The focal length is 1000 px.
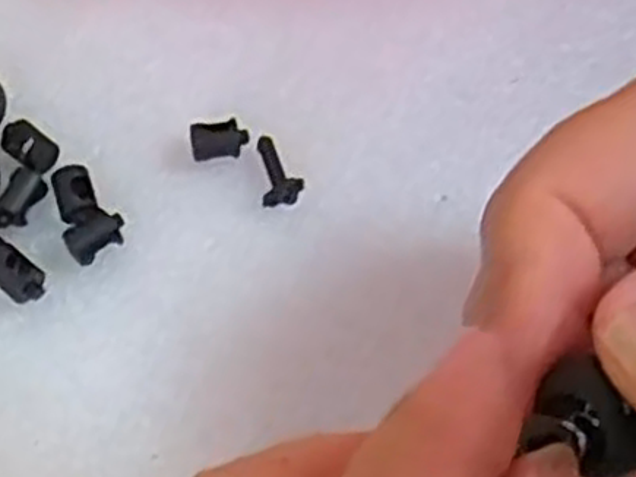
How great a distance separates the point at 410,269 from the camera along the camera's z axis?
0.250 meters

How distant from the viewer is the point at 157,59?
0.891ft

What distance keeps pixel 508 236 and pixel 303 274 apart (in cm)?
8.4

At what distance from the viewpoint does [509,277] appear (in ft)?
0.539

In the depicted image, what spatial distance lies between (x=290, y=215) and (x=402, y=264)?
0.030 m

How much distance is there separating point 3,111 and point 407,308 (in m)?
0.114

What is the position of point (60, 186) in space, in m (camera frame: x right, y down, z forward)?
(-0.064, -0.013, 0.242)

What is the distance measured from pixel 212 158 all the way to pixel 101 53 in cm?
4.7

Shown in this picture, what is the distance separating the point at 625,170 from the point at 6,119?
15.6 centimetres

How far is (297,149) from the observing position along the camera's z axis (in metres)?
0.260

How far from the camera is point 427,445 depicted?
119mm

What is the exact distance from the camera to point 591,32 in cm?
28.4

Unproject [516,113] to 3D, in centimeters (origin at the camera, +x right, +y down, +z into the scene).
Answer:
(5.1, -3.3, 27.1)

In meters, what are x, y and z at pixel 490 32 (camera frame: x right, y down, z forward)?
(0.046, -0.056, 0.281)

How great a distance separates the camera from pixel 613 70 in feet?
0.917

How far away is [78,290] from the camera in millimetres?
237

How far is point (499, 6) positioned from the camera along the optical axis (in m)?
0.285
